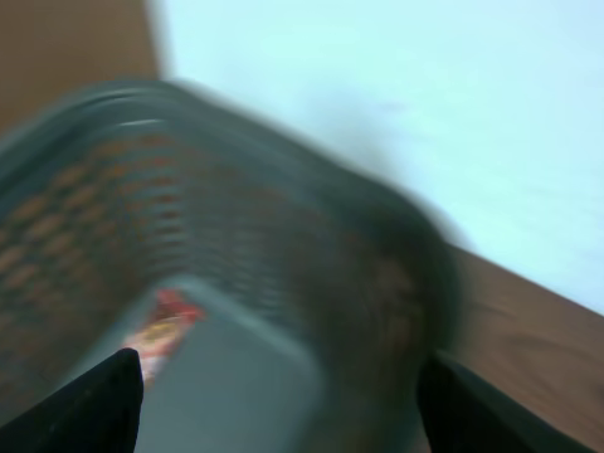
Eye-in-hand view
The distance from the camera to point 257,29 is 47 cm.
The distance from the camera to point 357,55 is 43 cm.
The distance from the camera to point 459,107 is 42 cm.
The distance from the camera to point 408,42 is 39 cm.
